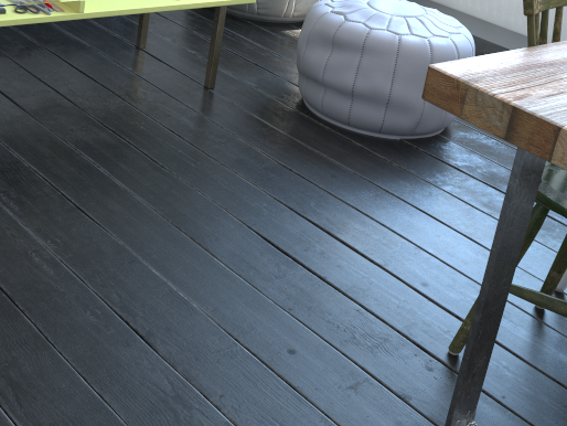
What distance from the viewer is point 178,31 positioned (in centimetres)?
392

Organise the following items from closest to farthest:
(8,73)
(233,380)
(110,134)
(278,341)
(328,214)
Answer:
(233,380) → (278,341) → (328,214) → (110,134) → (8,73)

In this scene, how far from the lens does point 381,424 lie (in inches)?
77.6

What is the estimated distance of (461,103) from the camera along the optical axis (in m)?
1.63

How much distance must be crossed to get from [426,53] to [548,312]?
3.31ft

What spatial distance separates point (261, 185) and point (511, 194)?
45.8 inches

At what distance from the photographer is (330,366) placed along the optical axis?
6.89 feet

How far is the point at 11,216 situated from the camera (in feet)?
7.83

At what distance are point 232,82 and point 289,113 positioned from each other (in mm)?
297

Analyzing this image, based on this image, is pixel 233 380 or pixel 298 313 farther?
pixel 298 313

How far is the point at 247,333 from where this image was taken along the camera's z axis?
7.05 feet

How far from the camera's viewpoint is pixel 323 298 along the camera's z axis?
2328 millimetres

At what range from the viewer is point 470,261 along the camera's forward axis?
8.56 ft

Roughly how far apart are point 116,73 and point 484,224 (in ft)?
4.55

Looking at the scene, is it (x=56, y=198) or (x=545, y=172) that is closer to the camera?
(x=545, y=172)

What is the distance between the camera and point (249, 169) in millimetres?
2872

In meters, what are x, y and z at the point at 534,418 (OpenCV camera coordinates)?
(0.50, 0.40, 2.08)

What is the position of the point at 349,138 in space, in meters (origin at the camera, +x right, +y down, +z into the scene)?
(0.21, -0.24, 3.21)

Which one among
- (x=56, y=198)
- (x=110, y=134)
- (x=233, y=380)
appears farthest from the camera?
(x=110, y=134)

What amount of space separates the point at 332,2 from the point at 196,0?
0.51 metres

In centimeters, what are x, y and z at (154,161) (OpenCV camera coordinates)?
(-37, -15, 282)

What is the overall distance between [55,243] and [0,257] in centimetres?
15

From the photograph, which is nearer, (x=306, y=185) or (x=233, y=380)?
(x=233, y=380)
